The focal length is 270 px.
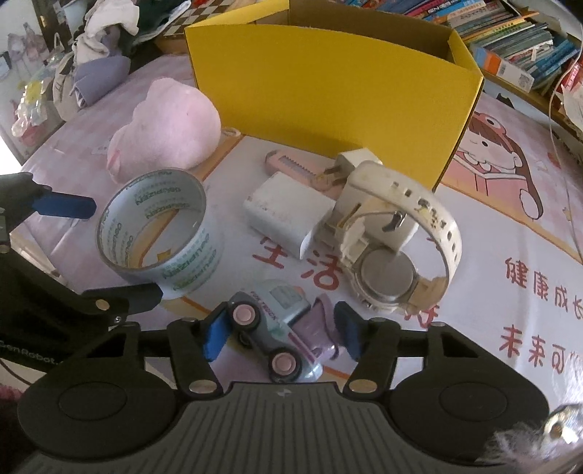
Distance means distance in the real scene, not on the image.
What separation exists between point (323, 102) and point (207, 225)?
0.421 feet

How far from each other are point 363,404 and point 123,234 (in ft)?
0.640

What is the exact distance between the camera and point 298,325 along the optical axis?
11.4cm

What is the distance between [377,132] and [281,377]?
0.597ft

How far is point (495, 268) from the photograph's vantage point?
0.172 meters

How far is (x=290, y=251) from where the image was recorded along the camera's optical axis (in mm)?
180

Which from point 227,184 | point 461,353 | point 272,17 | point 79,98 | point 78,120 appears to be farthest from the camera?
point 79,98

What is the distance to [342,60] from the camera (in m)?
0.153

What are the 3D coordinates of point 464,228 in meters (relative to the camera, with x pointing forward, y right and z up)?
(0.193, 0.154, 0.012)

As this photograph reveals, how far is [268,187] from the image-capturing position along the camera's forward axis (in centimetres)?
18.4

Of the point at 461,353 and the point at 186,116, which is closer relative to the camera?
the point at 461,353

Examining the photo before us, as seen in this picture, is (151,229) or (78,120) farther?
(78,120)

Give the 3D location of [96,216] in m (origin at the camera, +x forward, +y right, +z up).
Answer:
(0.215, -0.177, 0.025)

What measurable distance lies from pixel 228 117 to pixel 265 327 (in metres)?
0.216

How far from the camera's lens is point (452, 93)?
0.436 feet

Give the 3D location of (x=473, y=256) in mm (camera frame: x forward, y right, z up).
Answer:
(178, 154, -12)

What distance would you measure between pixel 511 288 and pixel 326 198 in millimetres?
173

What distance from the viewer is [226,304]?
121mm

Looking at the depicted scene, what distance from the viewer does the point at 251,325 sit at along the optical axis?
11.1 cm

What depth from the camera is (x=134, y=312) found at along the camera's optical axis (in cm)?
12.8

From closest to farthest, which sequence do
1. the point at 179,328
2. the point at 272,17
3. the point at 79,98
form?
the point at 179,328 → the point at 272,17 → the point at 79,98

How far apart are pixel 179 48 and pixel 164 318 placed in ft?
1.726

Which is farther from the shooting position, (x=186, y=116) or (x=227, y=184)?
(x=227, y=184)
